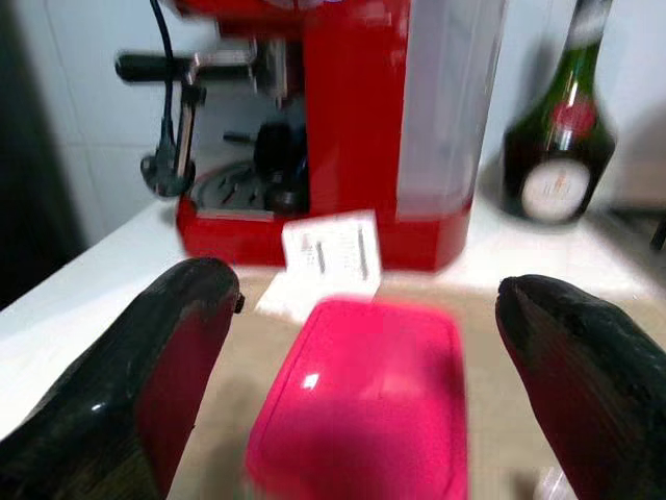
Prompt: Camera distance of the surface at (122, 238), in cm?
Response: Estimated at 37.2 cm.

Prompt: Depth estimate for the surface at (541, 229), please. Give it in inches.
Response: I'd estimate 15.8 in.

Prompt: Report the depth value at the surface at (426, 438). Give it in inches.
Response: It's 4.6 in away.

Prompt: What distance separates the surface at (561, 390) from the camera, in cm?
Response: Roughly 7.5 cm.

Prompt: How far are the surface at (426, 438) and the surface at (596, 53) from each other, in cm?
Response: Straight line: 38.3 cm.

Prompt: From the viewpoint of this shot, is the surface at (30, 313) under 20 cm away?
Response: no

